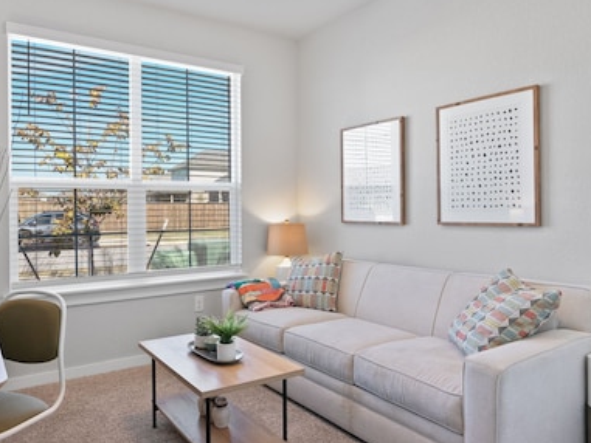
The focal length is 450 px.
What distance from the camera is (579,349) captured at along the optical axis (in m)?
2.18

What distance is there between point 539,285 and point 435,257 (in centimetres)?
80

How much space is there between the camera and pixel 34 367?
296cm

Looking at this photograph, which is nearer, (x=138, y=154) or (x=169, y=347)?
(x=169, y=347)

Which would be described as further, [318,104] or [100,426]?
[318,104]

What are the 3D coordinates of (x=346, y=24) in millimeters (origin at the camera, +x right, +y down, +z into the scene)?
(413, -1675, 3863)

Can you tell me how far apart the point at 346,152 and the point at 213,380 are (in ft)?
7.99

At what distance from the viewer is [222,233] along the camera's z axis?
13.3ft

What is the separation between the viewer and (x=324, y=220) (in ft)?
13.6

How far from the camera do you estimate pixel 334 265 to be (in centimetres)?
348

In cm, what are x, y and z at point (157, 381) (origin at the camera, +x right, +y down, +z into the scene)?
(-97, 111, 308)

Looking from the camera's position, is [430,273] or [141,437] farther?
[430,273]

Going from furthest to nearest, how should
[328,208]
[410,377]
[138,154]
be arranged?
1. [328,208]
2. [138,154]
3. [410,377]

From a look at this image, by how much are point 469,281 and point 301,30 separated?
106 inches

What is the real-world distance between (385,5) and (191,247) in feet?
8.14

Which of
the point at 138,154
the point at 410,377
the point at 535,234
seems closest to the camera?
the point at 410,377

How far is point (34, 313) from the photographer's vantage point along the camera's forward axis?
1.96 meters

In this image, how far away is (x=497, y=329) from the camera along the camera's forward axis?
2211mm

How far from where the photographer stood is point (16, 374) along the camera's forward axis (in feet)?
9.57

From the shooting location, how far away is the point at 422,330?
287 centimetres

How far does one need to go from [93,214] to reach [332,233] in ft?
6.62

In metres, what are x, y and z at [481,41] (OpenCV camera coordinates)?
(1.14, -1.13, 2.96)

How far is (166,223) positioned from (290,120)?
1602 millimetres
